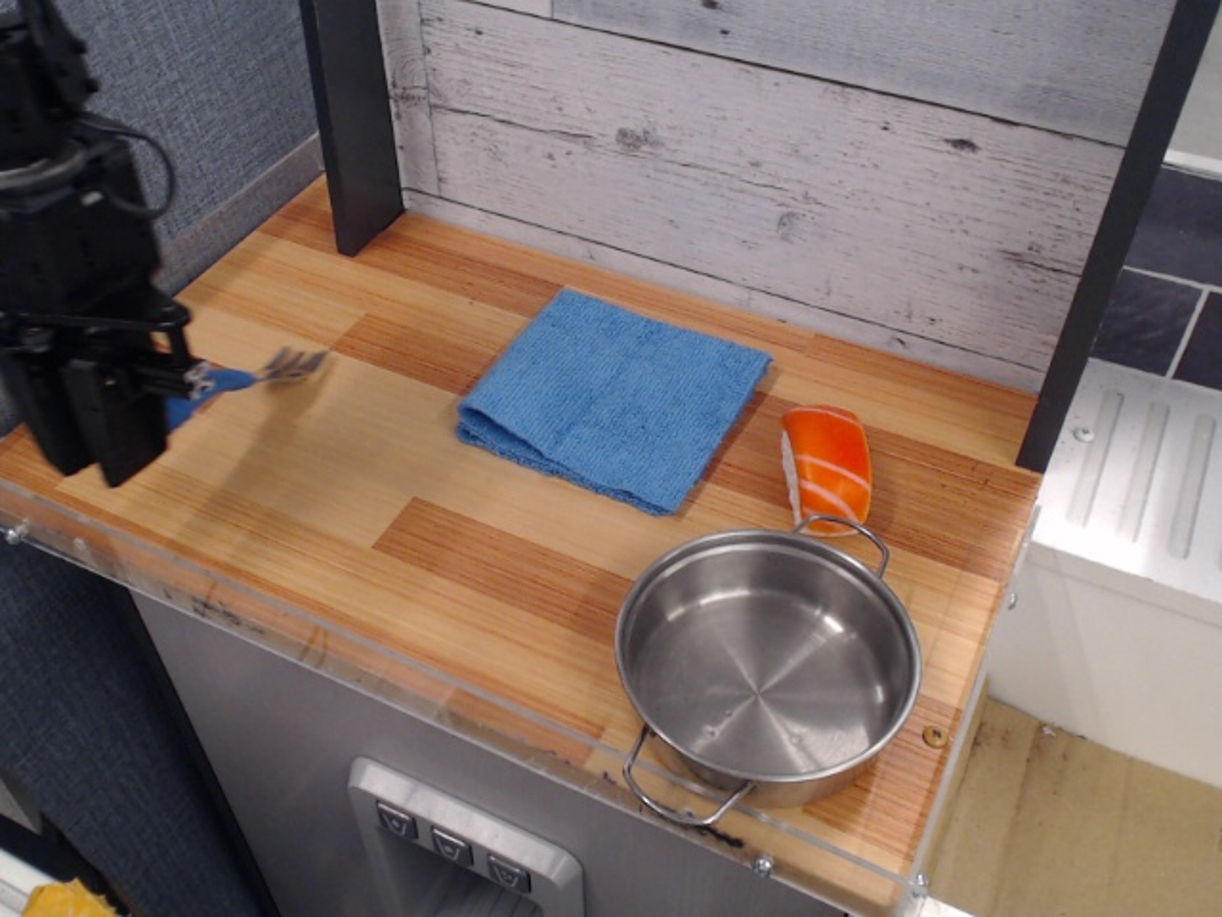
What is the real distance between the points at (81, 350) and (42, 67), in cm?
9.1
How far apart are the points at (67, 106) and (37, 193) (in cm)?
2.8
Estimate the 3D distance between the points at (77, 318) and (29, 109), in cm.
6.3
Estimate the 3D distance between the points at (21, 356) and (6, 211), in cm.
5.4
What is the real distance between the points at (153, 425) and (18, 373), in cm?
4.5
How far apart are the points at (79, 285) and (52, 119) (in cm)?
5.0
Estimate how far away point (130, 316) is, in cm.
35.8
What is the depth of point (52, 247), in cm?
35.3
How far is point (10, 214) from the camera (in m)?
0.347
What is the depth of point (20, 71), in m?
0.330
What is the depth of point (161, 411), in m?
0.400
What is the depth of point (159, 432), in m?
0.406
